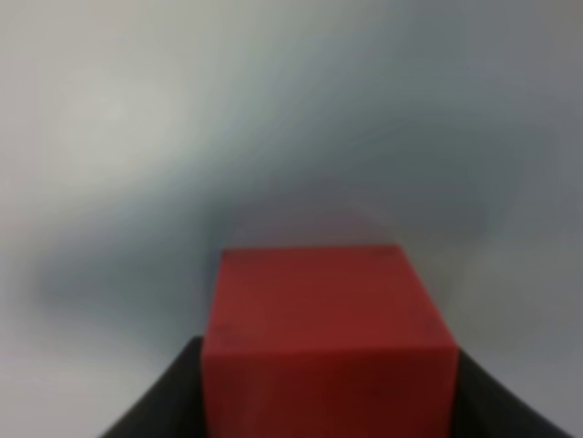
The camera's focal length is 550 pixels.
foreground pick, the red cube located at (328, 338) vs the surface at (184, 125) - the red cube located at (328, 338)
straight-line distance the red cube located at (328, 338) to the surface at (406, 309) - 0.020 meters
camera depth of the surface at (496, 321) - 0.145 meters
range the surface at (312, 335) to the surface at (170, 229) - 0.048 meters
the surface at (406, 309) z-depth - 0.115 meters
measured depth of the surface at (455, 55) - 0.121 meters
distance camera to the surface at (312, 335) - 0.106 meters
